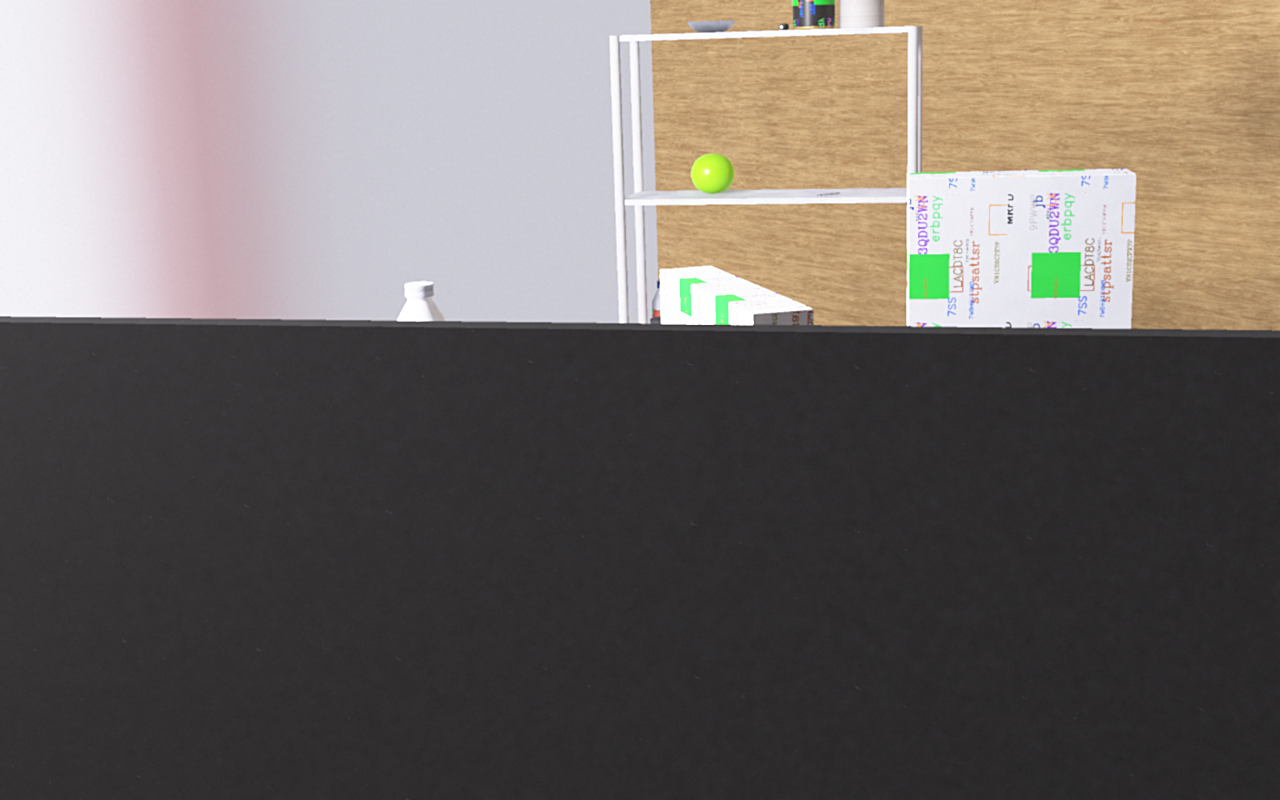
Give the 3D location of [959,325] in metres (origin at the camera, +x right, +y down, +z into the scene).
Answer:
(0.295, -0.069, 1.518)

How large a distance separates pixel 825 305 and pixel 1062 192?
4577 mm

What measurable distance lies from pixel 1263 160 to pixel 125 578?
4016mm

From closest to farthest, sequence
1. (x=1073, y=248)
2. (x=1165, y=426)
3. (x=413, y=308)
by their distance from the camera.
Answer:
(x=1165, y=426), (x=1073, y=248), (x=413, y=308)

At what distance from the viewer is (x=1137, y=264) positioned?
15.767 feet

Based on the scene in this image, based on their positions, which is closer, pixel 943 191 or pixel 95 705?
pixel 95 705

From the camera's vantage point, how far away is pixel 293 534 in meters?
0.950

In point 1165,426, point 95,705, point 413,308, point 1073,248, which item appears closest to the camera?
point 1165,426

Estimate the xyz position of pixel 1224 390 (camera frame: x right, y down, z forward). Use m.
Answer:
(0.287, -0.005, 0.809)

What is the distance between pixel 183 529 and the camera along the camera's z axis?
96.7 centimetres

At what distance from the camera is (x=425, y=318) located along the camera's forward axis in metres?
1.742

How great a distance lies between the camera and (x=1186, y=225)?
15.223 feet

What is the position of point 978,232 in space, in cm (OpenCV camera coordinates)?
(30.8, -15.2, 149.7)

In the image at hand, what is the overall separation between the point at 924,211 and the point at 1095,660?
715 millimetres

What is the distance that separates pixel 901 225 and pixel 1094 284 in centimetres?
419.9

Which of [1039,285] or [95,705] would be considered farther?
[1039,285]

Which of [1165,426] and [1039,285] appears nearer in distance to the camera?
[1165,426]

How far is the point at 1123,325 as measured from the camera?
1498 millimetres

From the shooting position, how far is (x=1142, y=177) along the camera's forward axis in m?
4.745

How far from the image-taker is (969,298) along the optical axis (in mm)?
1511

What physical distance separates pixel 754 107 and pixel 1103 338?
18.117 feet

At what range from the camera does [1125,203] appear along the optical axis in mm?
1474

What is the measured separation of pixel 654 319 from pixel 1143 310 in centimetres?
345.2
